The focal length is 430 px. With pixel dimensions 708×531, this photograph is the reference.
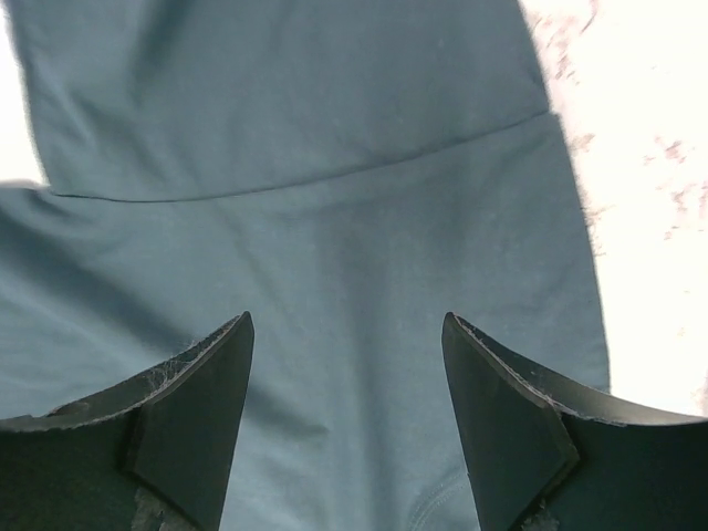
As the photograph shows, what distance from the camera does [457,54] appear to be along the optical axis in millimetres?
174

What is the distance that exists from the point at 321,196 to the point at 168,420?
0.130m

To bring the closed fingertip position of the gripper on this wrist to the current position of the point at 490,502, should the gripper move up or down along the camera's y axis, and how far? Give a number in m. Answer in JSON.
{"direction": "down", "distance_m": 0.034}

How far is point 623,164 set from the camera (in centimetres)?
18.1

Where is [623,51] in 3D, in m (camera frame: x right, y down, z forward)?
(0.107, -0.085, 0.169)

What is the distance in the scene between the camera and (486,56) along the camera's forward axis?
6.83 inches

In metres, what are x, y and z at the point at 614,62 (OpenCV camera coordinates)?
(0.105, -0.081, 0.171)

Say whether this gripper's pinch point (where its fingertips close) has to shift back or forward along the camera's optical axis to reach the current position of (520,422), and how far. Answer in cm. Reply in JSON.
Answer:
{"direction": "back", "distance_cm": 6.7}

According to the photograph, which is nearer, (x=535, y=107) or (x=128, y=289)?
(x=535, y=107)

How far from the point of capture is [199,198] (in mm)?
200

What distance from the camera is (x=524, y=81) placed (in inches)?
6.88

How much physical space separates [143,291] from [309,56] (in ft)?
0.447

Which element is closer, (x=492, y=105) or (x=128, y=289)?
(x=492, y=105)

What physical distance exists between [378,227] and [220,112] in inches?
3.37

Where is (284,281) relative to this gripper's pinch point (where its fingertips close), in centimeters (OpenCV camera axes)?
(-3.0, -1.4, 5.8)

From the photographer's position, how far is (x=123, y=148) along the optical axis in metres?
0.195

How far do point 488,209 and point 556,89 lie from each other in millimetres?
55

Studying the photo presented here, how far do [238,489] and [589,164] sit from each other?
246 mm

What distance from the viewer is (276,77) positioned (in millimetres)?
182

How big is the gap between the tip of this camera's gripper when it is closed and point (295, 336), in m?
0.072

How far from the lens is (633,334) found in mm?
202

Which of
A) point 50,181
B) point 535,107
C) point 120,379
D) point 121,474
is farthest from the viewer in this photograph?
point 120,379

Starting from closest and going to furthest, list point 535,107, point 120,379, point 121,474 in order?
point 121,474
point 535,107
point 120,379

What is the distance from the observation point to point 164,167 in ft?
0.643

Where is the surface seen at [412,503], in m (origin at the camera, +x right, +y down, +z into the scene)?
(0.033, 0.132, 0.239)

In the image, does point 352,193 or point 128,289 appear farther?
point 128,289

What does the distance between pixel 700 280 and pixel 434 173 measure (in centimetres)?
13.0
